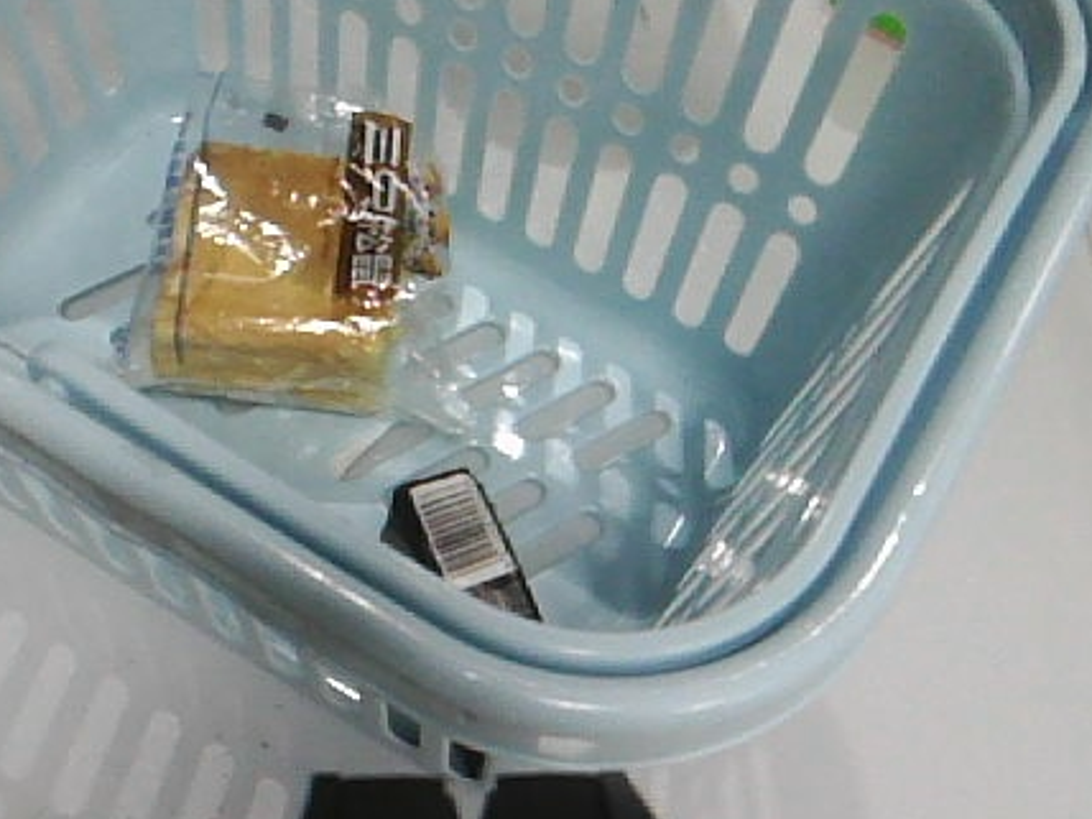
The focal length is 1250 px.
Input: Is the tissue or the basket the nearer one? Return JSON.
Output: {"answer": "basket"}
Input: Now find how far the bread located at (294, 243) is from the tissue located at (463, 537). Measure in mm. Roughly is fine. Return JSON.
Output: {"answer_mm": 117}
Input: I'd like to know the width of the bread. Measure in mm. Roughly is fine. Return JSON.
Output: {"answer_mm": 84}
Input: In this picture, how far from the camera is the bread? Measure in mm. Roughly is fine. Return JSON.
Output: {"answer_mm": 393}
